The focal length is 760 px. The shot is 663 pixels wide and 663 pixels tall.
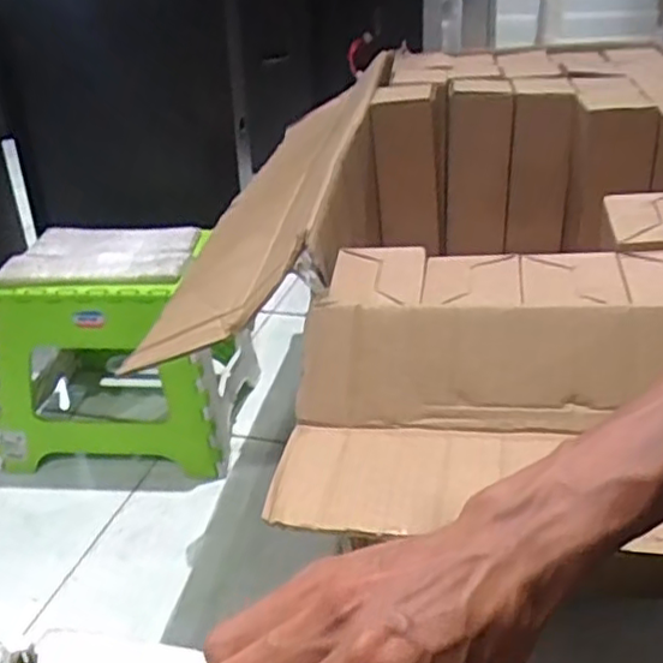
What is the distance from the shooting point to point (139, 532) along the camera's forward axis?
917mm

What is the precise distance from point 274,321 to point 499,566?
111.2 centimetres

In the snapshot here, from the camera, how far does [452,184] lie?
101.8 centimetres

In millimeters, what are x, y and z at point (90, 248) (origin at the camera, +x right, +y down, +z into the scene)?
(-324, -112, 1025)

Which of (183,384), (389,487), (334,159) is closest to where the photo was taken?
(389,487)

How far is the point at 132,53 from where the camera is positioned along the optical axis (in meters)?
1.18

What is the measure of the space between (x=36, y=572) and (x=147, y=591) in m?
0.13

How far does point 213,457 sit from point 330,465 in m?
0.54

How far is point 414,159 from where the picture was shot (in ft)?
3.15

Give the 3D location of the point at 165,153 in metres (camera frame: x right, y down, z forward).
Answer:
(-0.281, -0.302, 1.287)

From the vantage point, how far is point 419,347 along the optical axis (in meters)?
0.54

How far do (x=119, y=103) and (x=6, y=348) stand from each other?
0.49 metres

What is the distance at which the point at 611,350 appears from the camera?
51.3 centimetres

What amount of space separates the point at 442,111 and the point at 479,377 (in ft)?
1.73

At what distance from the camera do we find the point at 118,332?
0.94 m

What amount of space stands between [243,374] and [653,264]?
0.74m

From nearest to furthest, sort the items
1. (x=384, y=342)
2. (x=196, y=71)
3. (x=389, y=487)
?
(x=389, y=487) < (x=384, y=342) < (x=196, y=71)

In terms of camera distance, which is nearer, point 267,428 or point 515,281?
point 515,281

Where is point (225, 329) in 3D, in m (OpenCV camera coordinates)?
(-0.085, -0.001, 0.603)

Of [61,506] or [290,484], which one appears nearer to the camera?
[290,484]

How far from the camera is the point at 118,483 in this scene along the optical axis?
1015 mm

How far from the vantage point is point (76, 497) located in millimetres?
976
